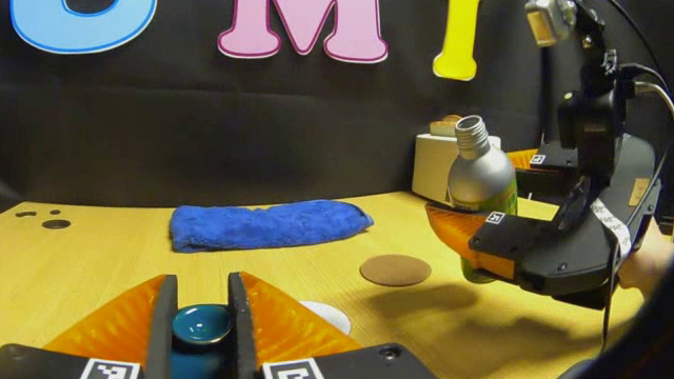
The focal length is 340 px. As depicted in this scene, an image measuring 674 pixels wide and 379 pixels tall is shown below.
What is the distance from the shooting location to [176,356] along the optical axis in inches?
3.87

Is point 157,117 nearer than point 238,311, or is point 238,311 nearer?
point 238,311

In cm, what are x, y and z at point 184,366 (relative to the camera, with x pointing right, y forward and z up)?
(-4.3, 9.6, -7.4)

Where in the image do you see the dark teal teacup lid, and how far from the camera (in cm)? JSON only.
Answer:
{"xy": [201, 347], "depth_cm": 10.4}

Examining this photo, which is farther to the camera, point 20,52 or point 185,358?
point 20,52

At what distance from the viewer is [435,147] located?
0.761 m

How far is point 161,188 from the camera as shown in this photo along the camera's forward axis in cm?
58.6

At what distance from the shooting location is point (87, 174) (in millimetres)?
504

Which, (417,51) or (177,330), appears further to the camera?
(417,51)

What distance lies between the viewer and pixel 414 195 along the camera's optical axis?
851mm

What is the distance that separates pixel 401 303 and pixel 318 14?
1.908ft

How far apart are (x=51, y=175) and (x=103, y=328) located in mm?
604

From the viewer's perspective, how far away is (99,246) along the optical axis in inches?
15.63

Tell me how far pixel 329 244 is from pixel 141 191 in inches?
14.64

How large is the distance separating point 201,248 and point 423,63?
0.663m

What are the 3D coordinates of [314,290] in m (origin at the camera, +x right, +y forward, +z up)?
(-0.018, 0.387, -0.134)

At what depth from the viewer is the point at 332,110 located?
2.236ft

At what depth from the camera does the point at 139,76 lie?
0.475m

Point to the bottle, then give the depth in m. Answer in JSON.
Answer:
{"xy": [477, 174], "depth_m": 0.282}
